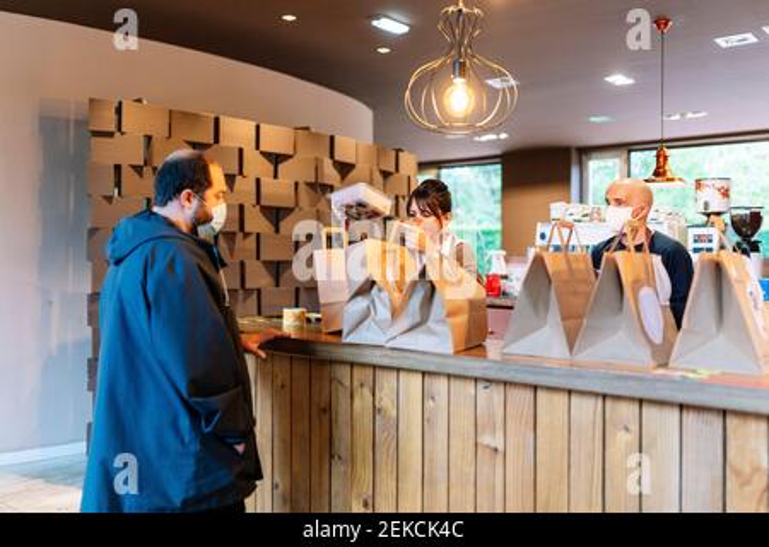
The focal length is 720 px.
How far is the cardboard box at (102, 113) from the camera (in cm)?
418.8
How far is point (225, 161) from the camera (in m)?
4.711
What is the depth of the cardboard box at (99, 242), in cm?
421.1
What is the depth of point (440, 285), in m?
1.727
